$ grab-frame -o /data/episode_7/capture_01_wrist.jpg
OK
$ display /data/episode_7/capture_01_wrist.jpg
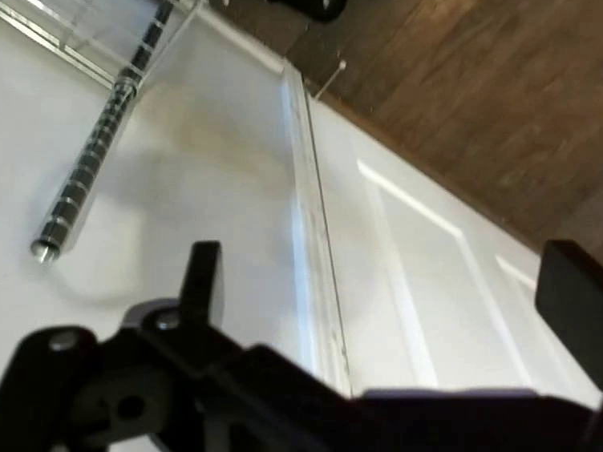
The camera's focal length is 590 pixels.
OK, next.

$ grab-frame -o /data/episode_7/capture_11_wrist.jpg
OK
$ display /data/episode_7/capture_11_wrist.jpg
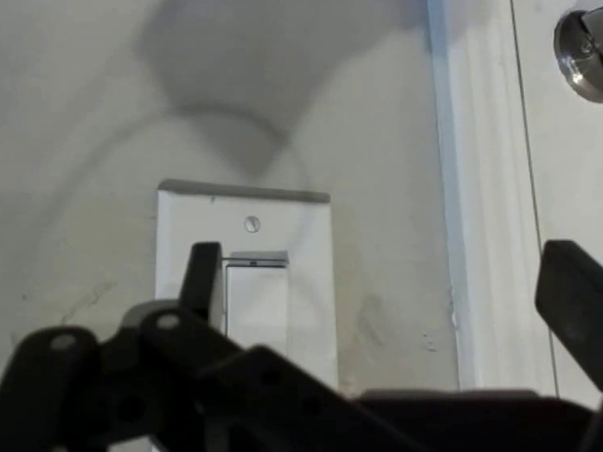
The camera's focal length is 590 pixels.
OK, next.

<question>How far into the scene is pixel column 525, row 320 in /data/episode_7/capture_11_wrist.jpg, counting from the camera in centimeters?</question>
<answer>I'd say 30 centimeters.</answer>
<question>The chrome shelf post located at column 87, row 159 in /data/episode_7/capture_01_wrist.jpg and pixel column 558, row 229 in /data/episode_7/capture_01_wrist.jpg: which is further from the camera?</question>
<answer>Pixel column 558, row 229 in /data/episode_7/capture_01_wrist.jpg is more distant.</answer>
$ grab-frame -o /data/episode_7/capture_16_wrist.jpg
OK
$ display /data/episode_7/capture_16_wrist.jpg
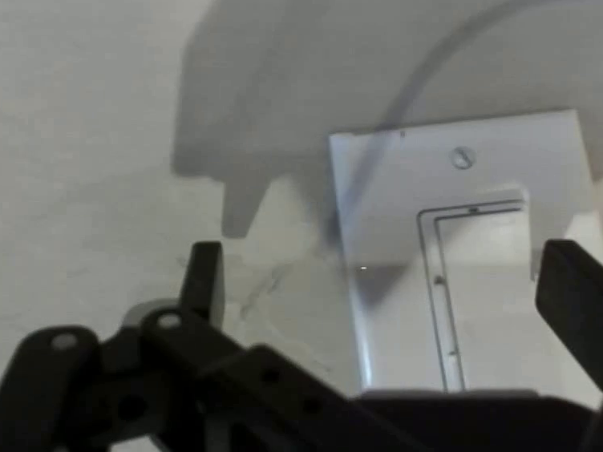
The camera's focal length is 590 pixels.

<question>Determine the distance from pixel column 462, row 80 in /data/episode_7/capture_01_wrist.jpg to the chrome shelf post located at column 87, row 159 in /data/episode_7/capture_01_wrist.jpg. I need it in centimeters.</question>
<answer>Estimated: 103 centimeters.</answer>
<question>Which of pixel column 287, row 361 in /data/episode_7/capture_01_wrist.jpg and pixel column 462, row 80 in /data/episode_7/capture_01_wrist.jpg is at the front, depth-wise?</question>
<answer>Closer: pixel column 287, row 361 in /data/episode_7/capture_01_wrist.jpg</answer>
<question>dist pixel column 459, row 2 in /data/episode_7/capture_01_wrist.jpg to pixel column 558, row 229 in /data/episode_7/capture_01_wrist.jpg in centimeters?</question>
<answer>Best guess: 74 centimeters.</answer>
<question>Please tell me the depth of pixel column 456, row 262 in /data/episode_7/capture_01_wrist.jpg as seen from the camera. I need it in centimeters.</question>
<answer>The camera is 114 centimeters from pixel column 456, row 262 in /data/episode_7/capture_01_wrist.jpg.</answer>
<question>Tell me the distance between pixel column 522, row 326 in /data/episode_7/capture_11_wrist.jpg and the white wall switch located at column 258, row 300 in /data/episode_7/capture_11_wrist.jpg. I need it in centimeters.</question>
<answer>They're about 14 centimeters apart.</answer>
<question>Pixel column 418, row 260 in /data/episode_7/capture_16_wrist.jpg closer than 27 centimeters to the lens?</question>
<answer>Yes</answer>
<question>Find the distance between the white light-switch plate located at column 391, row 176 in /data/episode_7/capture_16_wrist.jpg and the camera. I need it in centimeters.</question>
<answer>18 centimeters or so.</answer>
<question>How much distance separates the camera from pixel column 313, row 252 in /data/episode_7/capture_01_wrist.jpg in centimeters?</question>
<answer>Around 78 centimeters.</answer>
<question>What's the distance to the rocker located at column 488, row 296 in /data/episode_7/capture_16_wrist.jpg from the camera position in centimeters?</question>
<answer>18 centimeters or so.</answer>
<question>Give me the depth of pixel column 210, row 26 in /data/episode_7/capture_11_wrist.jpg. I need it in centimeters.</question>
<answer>26 centimeters from the camera.</answer>
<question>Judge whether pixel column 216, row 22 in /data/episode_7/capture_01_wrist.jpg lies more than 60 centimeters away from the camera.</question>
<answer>Yes</answer>
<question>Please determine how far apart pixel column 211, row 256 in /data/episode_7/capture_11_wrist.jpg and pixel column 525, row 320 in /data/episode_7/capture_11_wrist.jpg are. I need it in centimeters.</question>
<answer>The distance is about 21 centimeters.</answer>
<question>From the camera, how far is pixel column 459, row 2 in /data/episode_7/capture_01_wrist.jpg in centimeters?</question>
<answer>127 centimeters, roughly.</answer>
